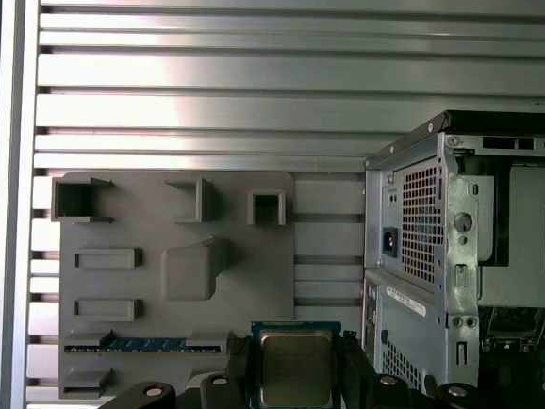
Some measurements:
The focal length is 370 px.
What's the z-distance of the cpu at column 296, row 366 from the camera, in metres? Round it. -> 0.15 metres.
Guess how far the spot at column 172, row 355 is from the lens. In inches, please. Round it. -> 14 inches.
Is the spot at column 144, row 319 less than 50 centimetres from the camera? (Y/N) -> Y.
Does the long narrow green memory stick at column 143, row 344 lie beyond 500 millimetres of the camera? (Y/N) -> N.
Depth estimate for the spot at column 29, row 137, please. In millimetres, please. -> 358 millimetres.
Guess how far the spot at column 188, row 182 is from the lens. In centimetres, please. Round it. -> 32 centimetres.
